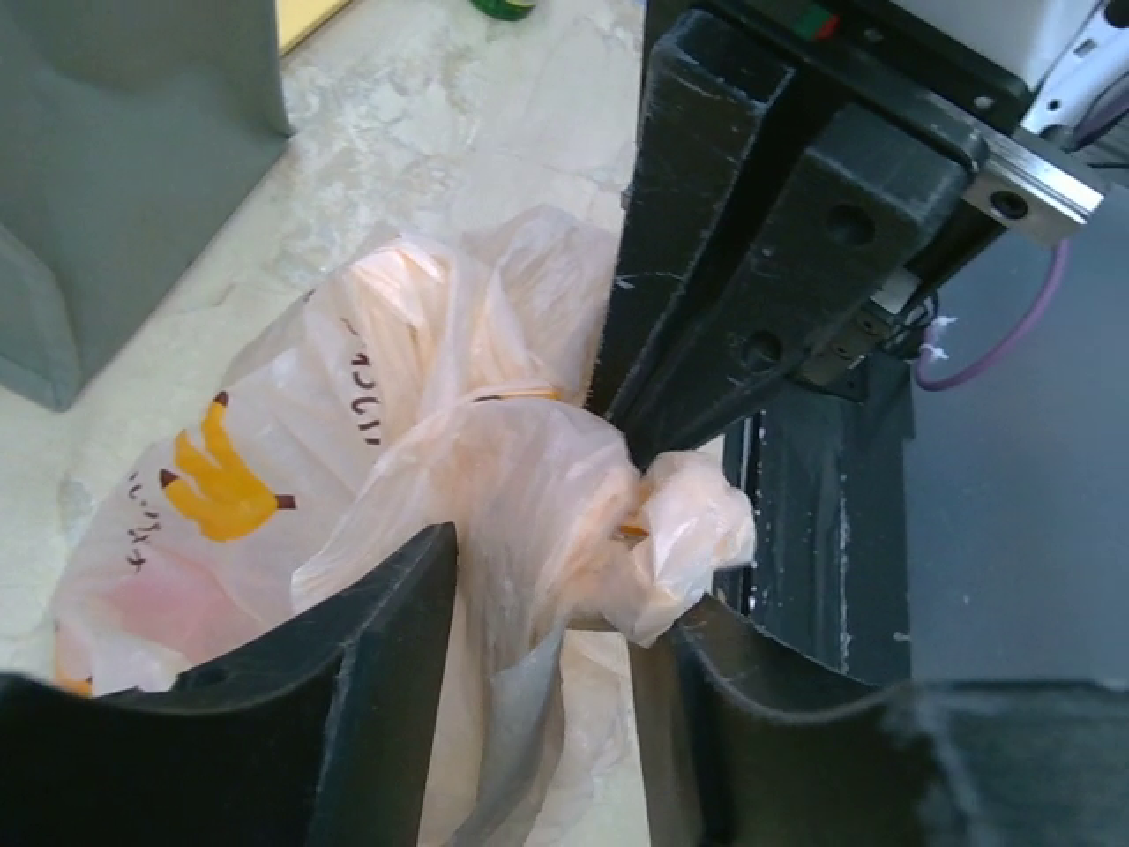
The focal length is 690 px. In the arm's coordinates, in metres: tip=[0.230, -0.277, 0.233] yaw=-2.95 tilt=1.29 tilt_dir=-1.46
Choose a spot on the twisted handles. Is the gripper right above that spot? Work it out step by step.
Twisted handles: pixel (690, 535)
Going straight down, the gripper lands at: (537, 542)
Gap right in the image ~ 0.012 m
Gap up in the image ~ -0.012 m
Image right, in the arm's axes = (cos(yaw), sin(yaw)) = (cos(-2.95), sin(-2.95)) = (-0.982, -0.190)
Image up, in the arm's axes = (-sin(yaw), cos(yaw)) = (0.190, -0.982)
Move = gap right * image right + gap up * image up = 0.012 * (-0.982, -0.190) + (-0.012) * (0.190, -0.982) = (-0.014, 0.010) m
Target = tip + move = (0.230, -0.277) + (-0.014, 0.010) = (0.216, -0.267) m
Distance to move = sqrt((-0.014)**2 + 0.010**2) = 0.017 m
Lined up (within 0.02 m)? 0.017 < 0.02, so yes
